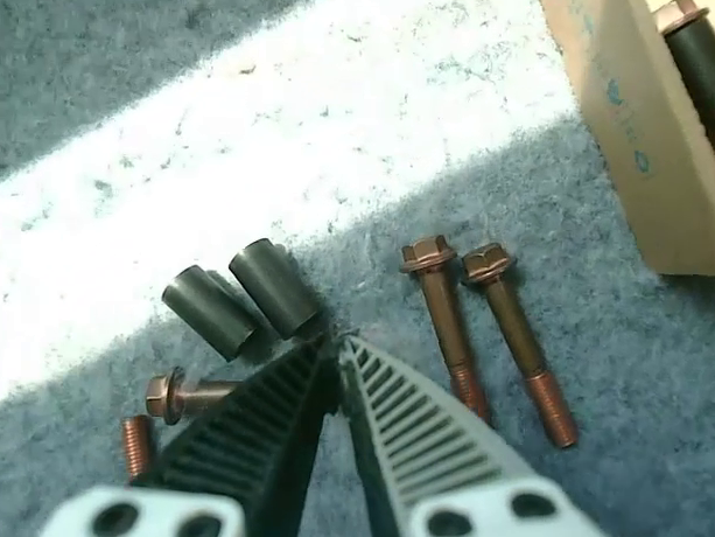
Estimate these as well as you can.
point (x=574, y=158) vs the box wall at (x=621, y=116) closest = box wall at (x=621, y=116)
range to point (x=387, y=23) (cm) = 20
farther of point (x=457, y=522) and point (x=1, y=178) = point (x=1, y=178)
the box wall at (x=621, y=116)–point (x=1, y=178) distance (cm) = 23
d(point (x=574, y=158), point (x=457, y=522)) (cm) = 15
